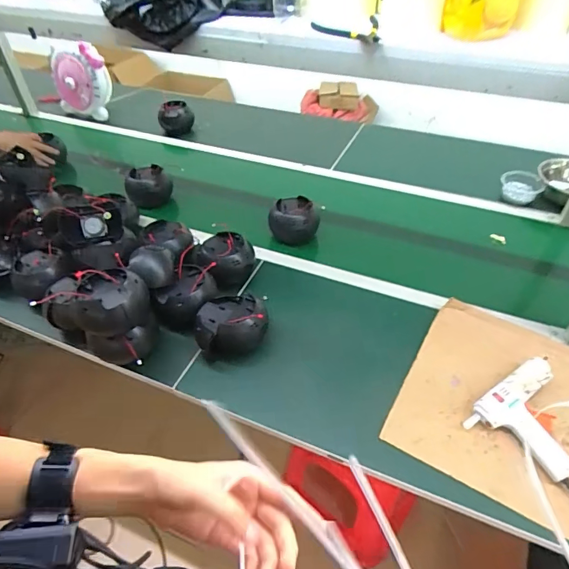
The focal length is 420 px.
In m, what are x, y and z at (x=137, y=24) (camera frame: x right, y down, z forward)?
(-0.272, -0.480, 0.768)

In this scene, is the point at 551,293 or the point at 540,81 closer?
the point at 540,81

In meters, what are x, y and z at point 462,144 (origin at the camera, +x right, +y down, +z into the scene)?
(0.648, -0.512, 1.520)

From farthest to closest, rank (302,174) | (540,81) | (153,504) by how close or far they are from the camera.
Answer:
1. (302,174)
2. (540,81)
3. (153,504)

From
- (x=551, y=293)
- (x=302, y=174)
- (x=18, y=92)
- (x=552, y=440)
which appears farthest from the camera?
(x=18, y=92)

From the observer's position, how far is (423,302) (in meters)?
0.920

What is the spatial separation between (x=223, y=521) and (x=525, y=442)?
1.813ft

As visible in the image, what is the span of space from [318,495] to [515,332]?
0.653 meters

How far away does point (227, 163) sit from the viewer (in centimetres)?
142.7

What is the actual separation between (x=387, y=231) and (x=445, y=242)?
5.97 inches

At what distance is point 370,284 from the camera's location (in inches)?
38.60

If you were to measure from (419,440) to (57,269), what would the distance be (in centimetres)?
81.4

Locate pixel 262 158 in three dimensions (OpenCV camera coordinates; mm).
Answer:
(-78, -449, 1487)

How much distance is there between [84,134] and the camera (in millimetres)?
1620

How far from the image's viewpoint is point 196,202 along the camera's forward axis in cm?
127.0

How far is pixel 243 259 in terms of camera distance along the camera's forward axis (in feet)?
3.087

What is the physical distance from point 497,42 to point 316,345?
0.629 m

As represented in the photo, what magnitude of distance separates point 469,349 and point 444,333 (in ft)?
0.183

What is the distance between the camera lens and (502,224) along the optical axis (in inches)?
47.65

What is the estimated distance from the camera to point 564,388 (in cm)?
75.2

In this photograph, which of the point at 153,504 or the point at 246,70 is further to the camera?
the point at 246,70

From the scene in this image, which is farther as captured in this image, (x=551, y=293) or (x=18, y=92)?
(x=18, y=92)

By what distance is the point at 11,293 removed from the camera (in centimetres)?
94.6
